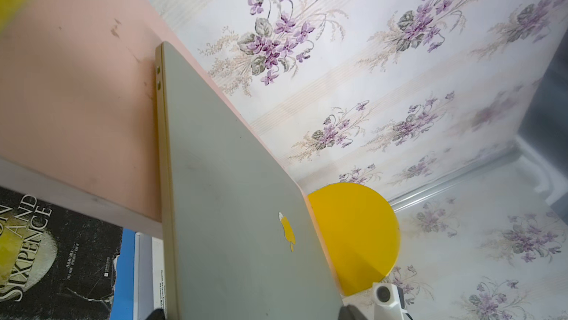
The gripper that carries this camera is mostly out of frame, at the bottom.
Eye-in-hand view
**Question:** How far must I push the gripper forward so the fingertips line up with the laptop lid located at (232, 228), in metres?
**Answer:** roughly 0.055 m

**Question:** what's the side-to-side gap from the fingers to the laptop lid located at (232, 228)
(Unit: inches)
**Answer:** 0.6 in to the left

